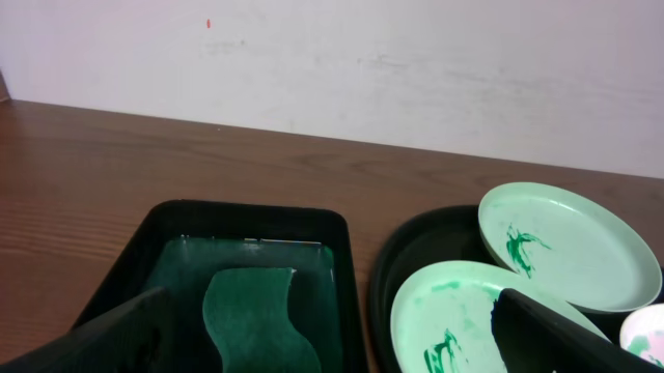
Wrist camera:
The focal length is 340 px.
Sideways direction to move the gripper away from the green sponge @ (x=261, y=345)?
Right.
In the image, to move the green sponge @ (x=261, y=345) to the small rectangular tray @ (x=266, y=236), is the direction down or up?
Up.
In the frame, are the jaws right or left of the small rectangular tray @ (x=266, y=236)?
Right.
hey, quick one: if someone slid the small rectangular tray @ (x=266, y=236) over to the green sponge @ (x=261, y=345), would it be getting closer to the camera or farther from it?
Closer.
